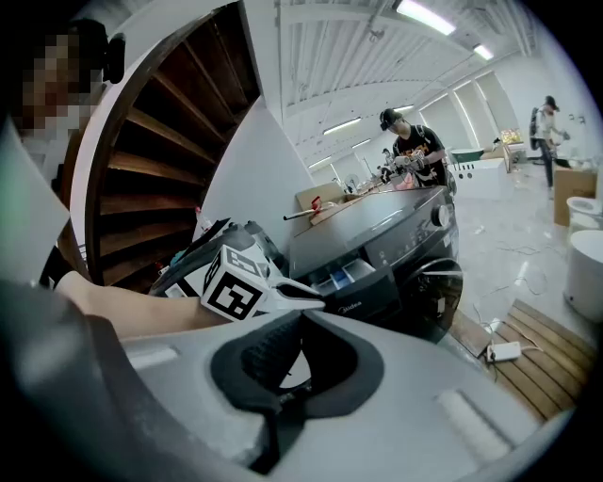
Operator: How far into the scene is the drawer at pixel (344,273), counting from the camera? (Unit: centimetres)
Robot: I'd say 35.0 centimetres.
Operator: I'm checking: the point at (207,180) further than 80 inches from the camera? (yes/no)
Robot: no
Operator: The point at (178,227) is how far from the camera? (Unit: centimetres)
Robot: I'd estimate 133.7 centimetres.
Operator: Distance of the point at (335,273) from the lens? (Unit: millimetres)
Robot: The point at (335,273) sits about 353 millimetres away.
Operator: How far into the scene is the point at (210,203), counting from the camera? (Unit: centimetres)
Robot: Roughly 158.5 centimetres.
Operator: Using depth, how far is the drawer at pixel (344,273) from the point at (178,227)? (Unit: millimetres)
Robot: 1833 millimetres
